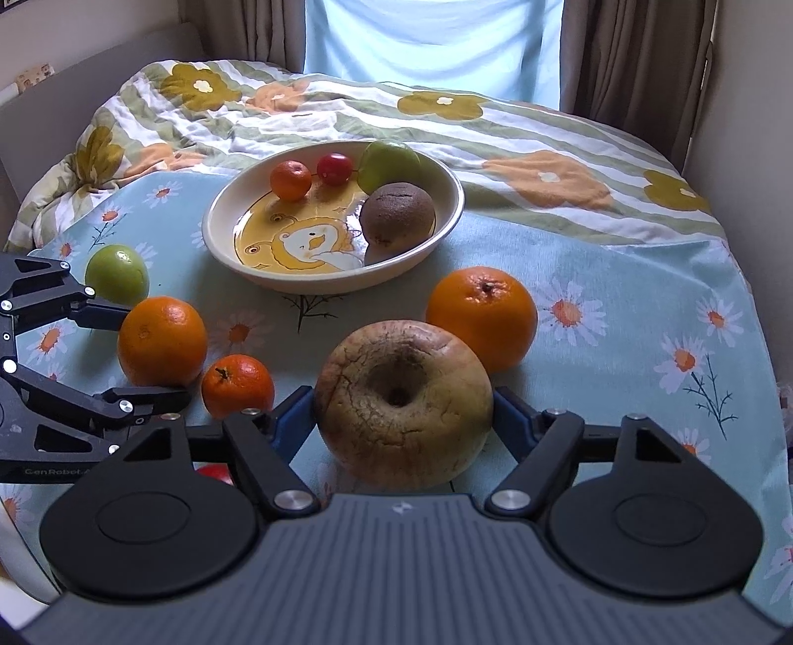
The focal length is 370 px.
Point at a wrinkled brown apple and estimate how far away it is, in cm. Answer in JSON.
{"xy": [403, 397], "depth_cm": 11.9}
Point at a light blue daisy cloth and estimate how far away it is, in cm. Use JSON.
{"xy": [653, 330], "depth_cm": 22.0}
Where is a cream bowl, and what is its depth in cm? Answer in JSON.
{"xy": [249, 186], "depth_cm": 30.0}
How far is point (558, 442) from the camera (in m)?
0.076
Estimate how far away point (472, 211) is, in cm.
62.7
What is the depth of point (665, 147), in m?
1.031
